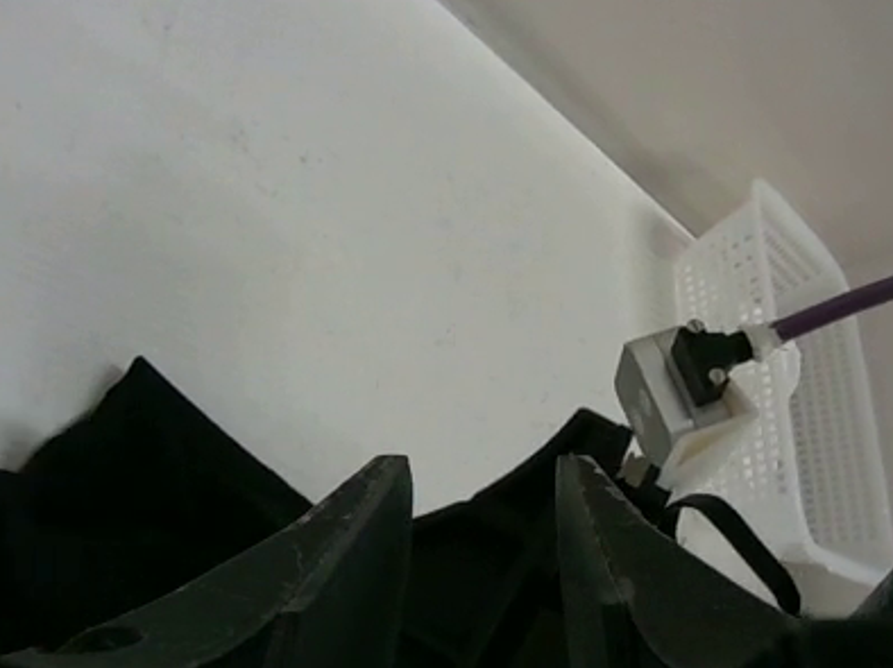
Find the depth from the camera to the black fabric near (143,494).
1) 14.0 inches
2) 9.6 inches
1
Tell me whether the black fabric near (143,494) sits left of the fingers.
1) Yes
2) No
1
